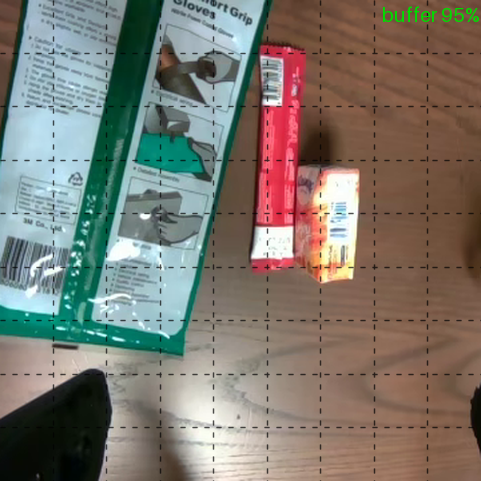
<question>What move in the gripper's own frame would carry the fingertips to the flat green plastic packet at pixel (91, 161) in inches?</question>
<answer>4.7 left; 0.0 up; 7.3 forward</answer>
